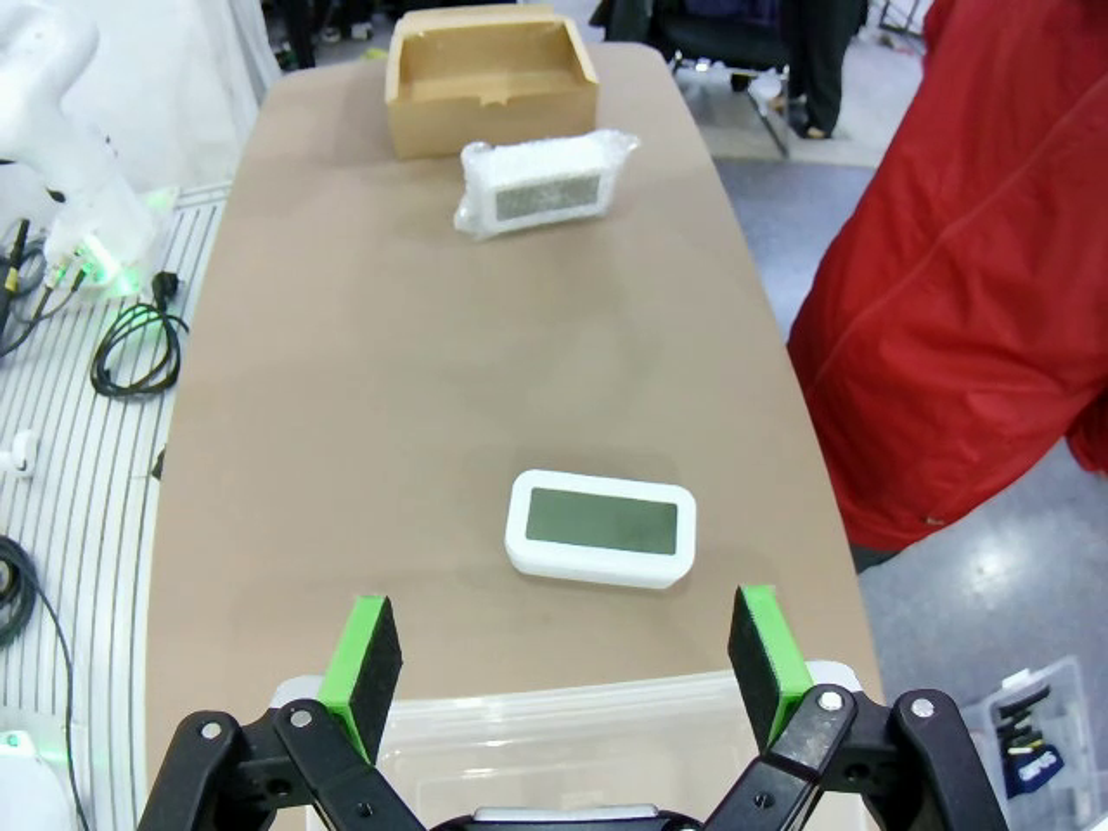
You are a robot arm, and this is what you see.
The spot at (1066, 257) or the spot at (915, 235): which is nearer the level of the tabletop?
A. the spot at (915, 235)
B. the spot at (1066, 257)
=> A.
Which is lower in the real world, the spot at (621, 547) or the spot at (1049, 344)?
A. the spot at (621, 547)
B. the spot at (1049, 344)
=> A.
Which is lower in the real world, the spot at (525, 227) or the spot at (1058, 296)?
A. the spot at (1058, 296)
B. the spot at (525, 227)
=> B.
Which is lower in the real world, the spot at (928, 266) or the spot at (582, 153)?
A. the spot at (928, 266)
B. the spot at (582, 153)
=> B.
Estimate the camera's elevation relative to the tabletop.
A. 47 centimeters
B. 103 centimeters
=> A.
